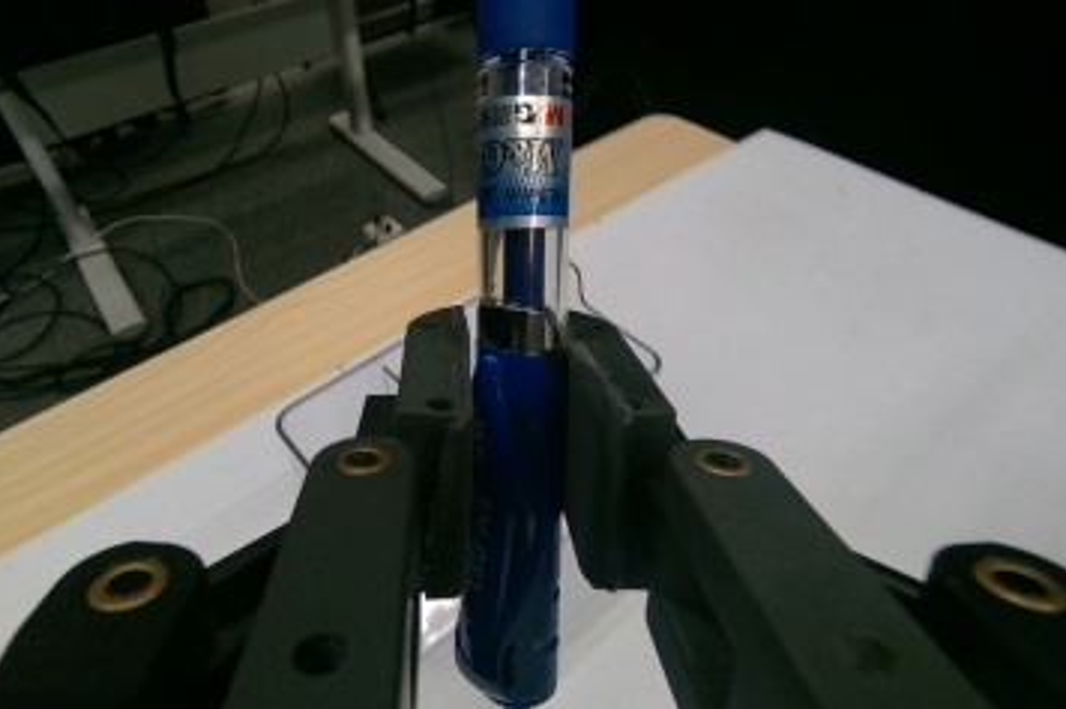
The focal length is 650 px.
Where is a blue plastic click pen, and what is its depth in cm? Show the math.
Location: (507, 623)
Edge pixels: (476, 355), (560, 358)
Size in pixels = √((560 - 476)² + (358 - 355)²) = 84 px
Actual size ≈ 1.3 cm
Depth = focal length × actual size / size in pixels = 650 × 1.3 / 84 = 10.1 cm
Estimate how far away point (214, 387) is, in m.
0.379
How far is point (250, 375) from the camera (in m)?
0.384
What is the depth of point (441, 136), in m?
1.802
